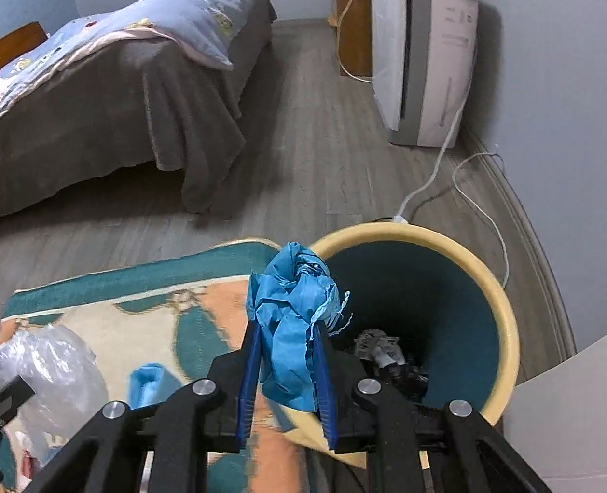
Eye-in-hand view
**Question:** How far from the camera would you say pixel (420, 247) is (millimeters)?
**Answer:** 330mm

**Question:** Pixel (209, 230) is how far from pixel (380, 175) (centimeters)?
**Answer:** 49cm

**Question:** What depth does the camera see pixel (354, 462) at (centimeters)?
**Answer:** 19cm

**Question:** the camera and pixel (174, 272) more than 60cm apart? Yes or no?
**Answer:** no

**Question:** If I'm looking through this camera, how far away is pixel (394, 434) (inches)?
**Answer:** 2in

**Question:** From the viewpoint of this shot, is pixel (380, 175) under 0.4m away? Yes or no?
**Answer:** no

